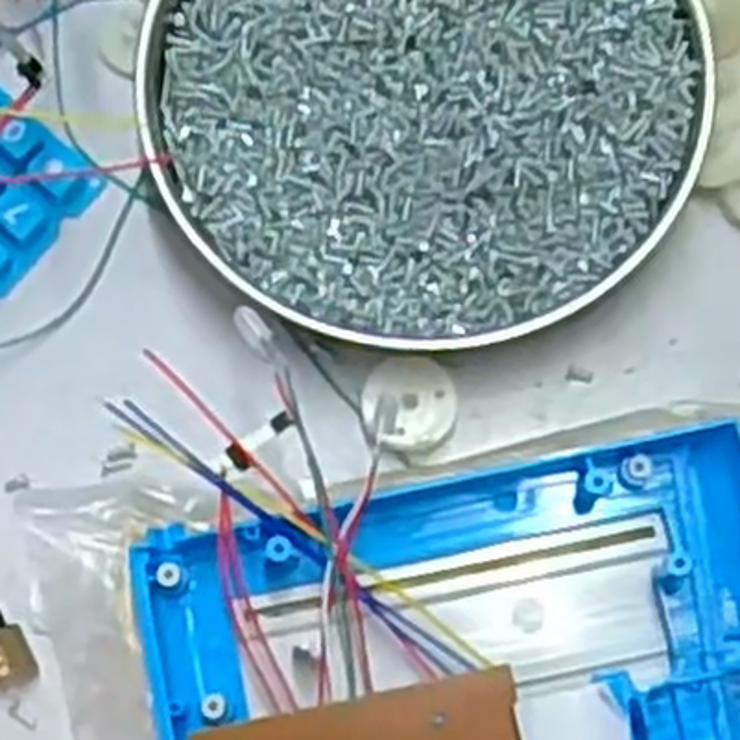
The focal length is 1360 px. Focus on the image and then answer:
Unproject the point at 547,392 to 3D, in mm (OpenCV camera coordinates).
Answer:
(44, 5, 335)

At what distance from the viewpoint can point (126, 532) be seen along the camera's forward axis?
295 mm

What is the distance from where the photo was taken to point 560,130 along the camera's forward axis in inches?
13.06

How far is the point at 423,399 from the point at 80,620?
9.6 cm

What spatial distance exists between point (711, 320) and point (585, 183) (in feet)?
0.16

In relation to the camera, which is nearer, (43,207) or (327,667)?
(327,667)

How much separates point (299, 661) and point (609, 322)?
117 millimetres

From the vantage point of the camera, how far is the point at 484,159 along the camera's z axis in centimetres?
33.5

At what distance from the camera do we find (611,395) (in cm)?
33.5

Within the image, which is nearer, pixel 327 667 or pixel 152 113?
pixel 327 667

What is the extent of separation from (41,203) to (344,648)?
0.461 feet

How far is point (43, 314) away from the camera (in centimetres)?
34.5

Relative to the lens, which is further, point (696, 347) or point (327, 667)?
point (696, 347)

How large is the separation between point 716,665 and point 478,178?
130mm

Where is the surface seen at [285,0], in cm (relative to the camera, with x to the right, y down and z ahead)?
(-2.2, -9.4, 34.7)

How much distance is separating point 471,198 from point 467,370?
42mm

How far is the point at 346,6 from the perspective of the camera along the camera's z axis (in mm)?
347

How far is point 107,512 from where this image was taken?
0.981 feet

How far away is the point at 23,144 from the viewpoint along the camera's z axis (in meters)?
0.34

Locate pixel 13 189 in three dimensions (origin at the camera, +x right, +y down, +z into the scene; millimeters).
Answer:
(-89, -45, 340)

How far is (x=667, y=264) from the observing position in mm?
341
